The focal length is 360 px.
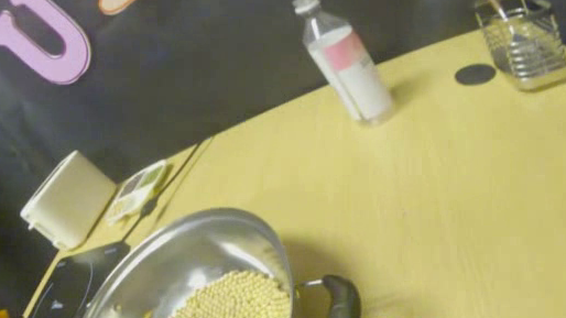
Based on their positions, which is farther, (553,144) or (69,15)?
(69,15)

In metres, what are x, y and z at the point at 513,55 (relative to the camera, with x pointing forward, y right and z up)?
(0.297, 0.236, 0.128)

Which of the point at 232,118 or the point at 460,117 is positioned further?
the point at 232,118

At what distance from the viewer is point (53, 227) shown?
0.67 meters

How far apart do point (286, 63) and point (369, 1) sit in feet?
0.61

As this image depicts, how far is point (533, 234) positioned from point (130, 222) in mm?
656

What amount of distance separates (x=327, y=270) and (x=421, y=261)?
8.6 cm

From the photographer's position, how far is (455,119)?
35.7cm

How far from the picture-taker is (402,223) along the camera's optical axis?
0.956 ft

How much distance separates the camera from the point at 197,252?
0.34 meters

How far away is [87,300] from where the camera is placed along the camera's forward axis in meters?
0.39

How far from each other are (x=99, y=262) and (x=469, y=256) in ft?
1.59

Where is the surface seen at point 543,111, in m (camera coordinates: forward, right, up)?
(0.286, 0.262, 0.062)

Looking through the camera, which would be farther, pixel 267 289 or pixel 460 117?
pixel 460 117

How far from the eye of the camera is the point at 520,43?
0.29m

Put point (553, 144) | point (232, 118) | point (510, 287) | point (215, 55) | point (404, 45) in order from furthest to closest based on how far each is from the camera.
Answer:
point (232, 118), point (215, 55), point (404, 45), point (553, 144), point (510, 287)

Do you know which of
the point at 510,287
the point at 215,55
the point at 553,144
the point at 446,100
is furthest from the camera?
the point at 215,55

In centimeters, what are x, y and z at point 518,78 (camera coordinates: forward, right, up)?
(30.9, 24.8, 10.4)

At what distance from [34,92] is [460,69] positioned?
91.8cm

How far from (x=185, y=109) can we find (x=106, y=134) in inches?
10.18

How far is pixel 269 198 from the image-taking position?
1.442 feet

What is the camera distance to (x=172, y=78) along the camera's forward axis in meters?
0.66

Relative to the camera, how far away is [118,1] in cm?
53.3
